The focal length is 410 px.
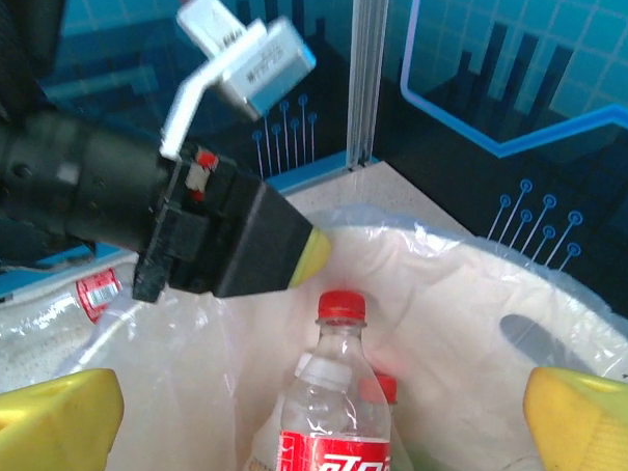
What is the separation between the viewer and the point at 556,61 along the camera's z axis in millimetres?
446

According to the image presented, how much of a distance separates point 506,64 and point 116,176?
497 millimetres

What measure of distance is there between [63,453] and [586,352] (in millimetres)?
213

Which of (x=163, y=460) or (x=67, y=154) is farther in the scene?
(x=163, y=460)

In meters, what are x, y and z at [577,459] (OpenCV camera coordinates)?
(0.050, 0.042, 0.076)

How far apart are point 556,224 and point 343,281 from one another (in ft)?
1.284

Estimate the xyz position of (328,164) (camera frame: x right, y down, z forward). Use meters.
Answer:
(0.029, -0.142, 0.815)

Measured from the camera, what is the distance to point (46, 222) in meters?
0.166

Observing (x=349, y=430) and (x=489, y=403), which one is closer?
(x=349, y=430)

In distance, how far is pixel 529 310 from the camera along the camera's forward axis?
216 mm

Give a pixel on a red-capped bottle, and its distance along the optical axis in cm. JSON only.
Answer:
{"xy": [338, 402], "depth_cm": 22.4}

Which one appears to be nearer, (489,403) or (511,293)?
(511,293)

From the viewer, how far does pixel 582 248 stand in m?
0.495

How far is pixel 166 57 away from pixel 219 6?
42.4 centimetres

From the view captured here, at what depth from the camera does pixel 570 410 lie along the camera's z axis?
0.254 ft

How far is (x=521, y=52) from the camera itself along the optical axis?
1.564 ft

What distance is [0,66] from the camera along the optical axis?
134 millimetres

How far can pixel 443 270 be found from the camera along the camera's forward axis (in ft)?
0.778
